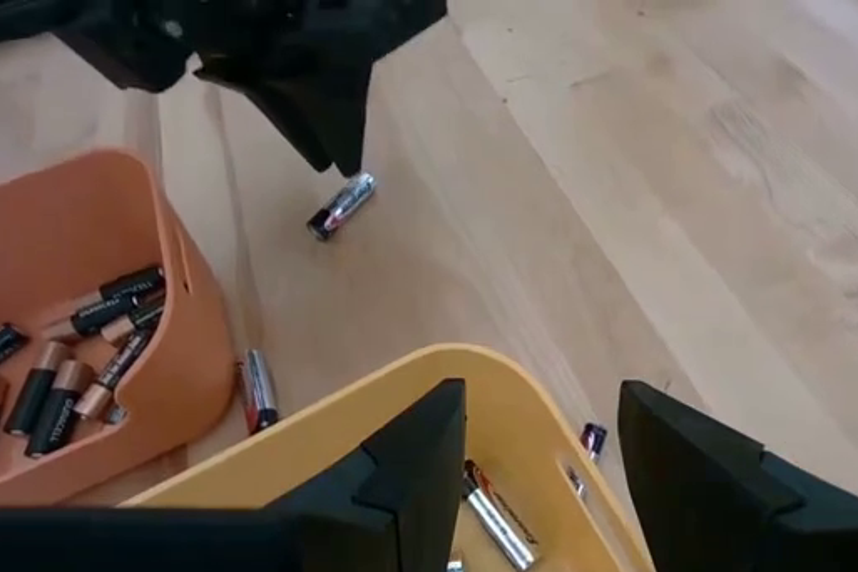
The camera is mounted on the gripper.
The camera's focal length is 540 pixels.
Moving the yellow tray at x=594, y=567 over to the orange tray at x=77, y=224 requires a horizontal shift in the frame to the left.
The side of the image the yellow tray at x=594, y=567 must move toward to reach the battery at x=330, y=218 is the left.
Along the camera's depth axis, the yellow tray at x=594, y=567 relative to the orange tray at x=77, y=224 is closer.
